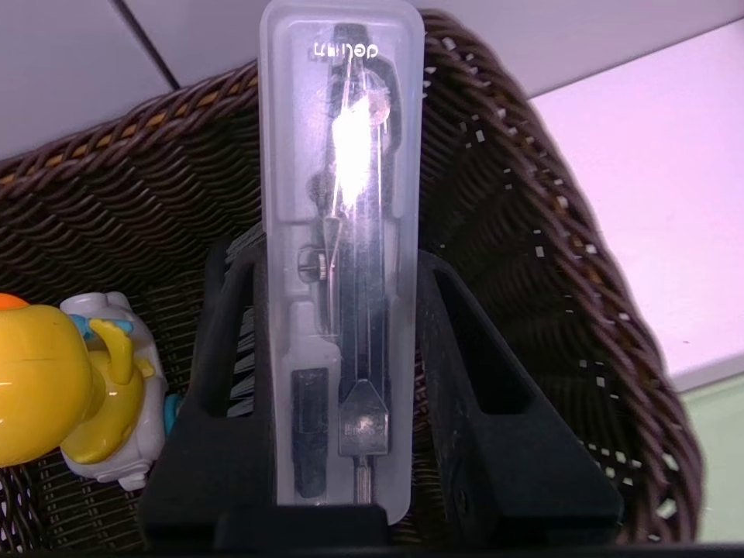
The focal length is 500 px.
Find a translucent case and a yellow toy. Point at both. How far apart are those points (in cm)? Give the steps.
Translucent case: at (340, 47), depth ~ 13.1 cm
Yellow toy: at (6, 390), depth ~ 14.8 cm
Gap in the image plane ~ 13.6 cm
Depth gap = 14.8 - 13.1 = 1.7 cm
Total distance = sqrt(gap in the image plane**2 + depth gap**2) = sqrt(13.6**2 + 1.7**2) = 13.7 cm
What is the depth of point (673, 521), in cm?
13.6
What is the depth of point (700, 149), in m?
0.260
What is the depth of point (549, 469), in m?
0.084
